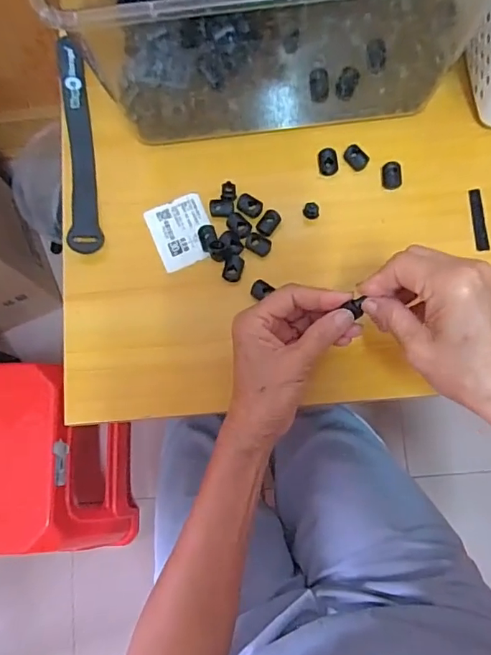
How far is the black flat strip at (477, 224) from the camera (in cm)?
39.8
